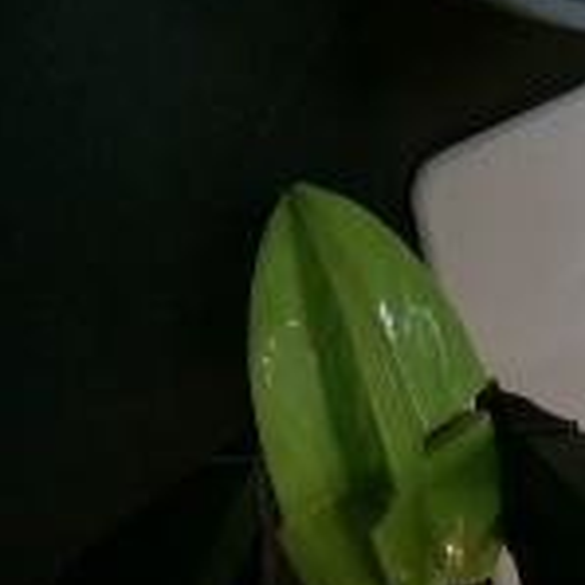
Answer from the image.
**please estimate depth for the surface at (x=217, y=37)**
Roughly 151 millimeters from the viewpoint.

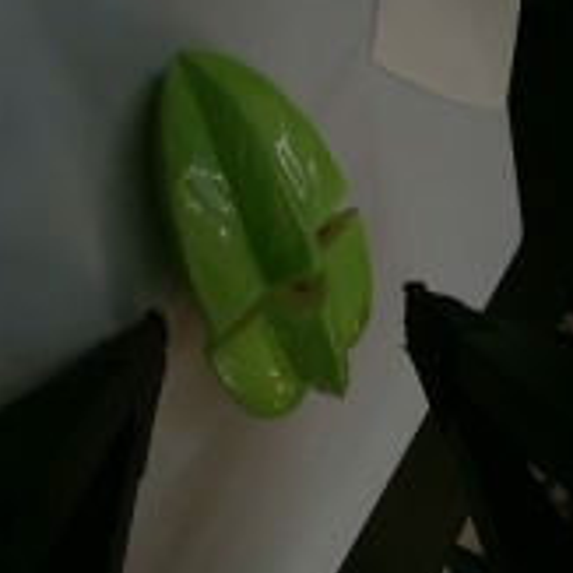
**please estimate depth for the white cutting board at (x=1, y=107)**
Roughly 106 millimeters from the viewpoint.

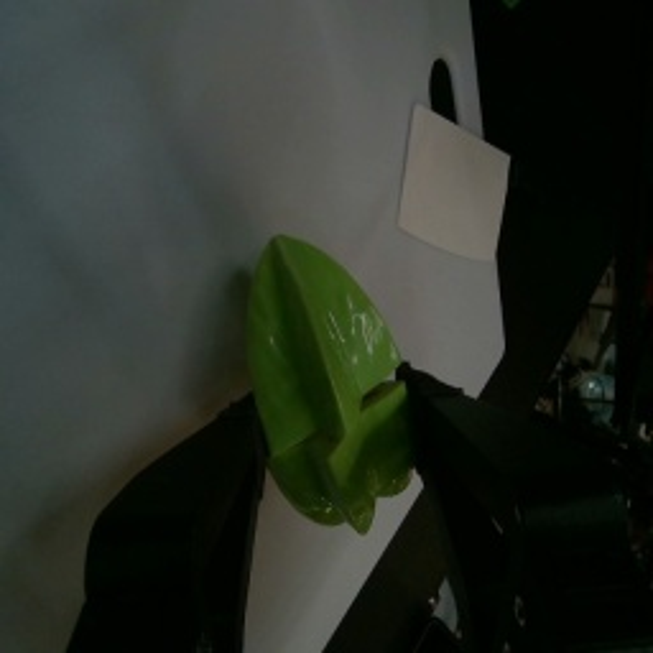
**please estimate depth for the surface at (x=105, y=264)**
Roughly 109 millimeters from the viewpoint.

